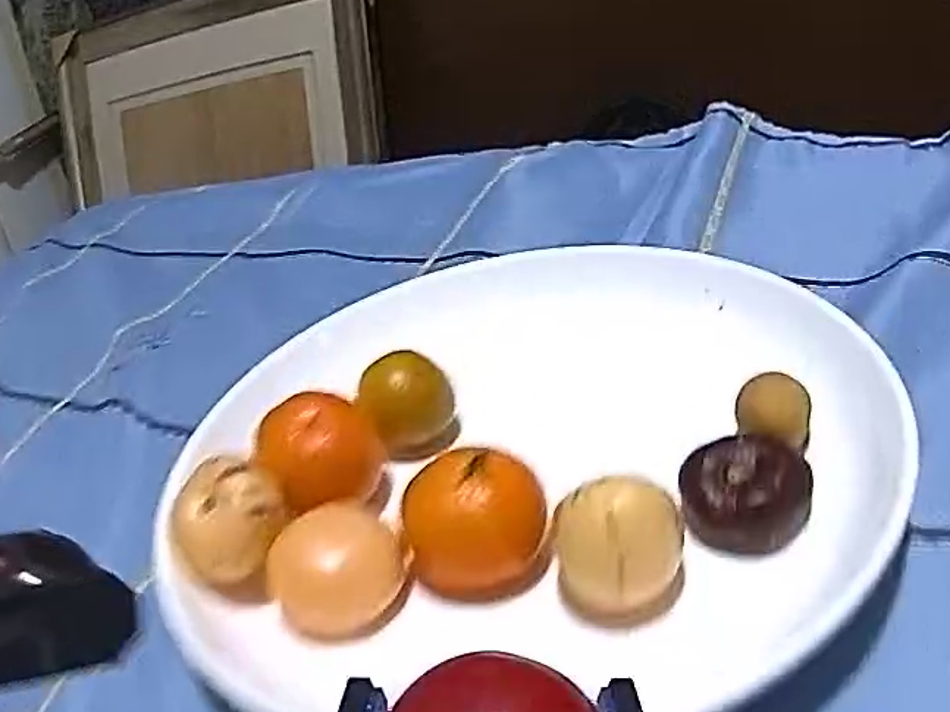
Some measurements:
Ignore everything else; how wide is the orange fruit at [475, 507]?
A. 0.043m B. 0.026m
A
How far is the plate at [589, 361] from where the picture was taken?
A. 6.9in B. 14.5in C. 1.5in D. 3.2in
B
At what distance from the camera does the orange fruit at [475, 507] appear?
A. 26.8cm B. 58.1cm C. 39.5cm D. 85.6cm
A
